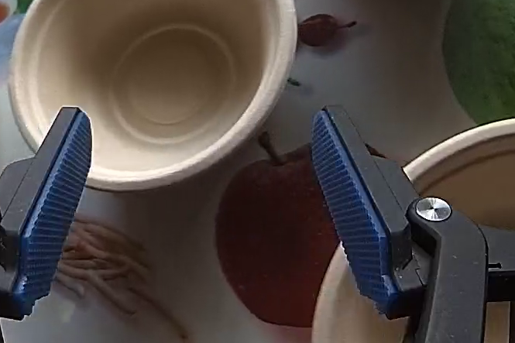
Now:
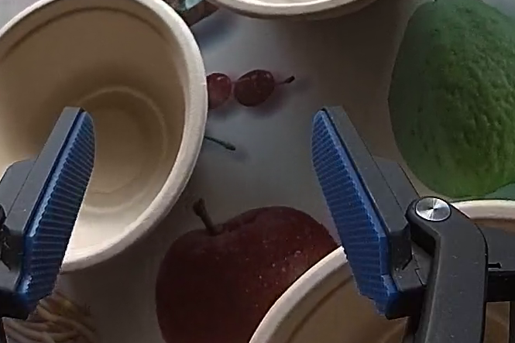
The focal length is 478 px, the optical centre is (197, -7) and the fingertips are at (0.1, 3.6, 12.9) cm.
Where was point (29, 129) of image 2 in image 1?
[92, 60]
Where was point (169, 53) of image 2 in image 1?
out of view
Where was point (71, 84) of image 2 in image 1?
[137, 19]
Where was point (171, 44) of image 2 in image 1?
out of view
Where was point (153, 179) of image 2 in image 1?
[219, 114]
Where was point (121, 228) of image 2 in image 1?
[183, 158]
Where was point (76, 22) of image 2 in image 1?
out of view
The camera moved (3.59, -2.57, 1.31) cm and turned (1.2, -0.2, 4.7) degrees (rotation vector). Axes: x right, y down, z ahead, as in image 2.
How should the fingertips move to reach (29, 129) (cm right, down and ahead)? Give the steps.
In image 1: (92, 60)
Lens distortion: too large to triangulate
Depth by eye ≈ 23.0 cm
Right of the camera ≈ -8.7 cm
Down from the camera ≈ 7.1 cm
From the fingertips = (right, down, depth) − fingertips = (-8.7, 7.1, 23.0) − (0.1, 3.6, 12.9) = (-8.8, 3.5, 10.1) cm
Would closing now pinch that exact spot? no
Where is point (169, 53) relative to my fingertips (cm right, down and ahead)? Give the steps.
In image 1: out of view, so can't triangulate
Depth by eye ≈ 19.5 cm
Right of the camera = (x − centre x) × depth / focal length = (169 − 197) × 19.5 / 478 = -1.1 cm
Down from the camera = (y − centre y) × depth / focal length = (53 − (-7)) × 19.5 / 478 = 2.4 cm
From the fingertips = (right, down, depth) − fingertips = (-1.1, 2.4, 19.5) − (0.1, 3.6, 12.9) = (-1.2, -1.2, 6.6) cm
Would closing now pinch that exact spot? no
